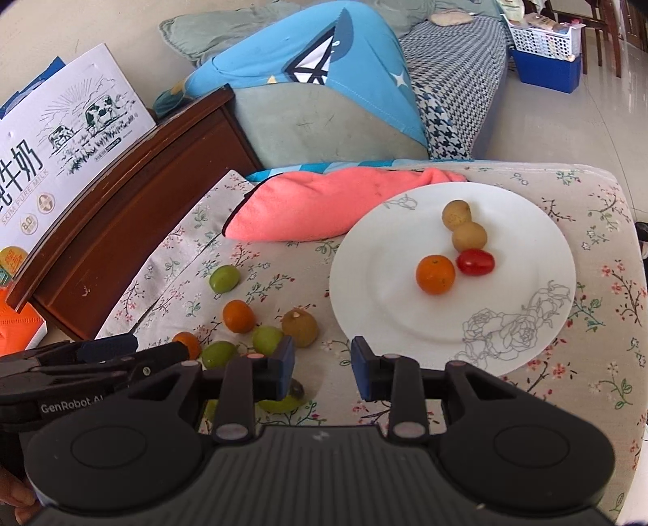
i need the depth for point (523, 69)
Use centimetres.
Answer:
105.1
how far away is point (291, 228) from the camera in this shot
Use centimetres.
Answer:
34.0
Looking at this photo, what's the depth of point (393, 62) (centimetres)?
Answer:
30.4
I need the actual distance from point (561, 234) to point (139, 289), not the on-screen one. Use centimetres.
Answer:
50.4
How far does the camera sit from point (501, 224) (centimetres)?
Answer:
23.7
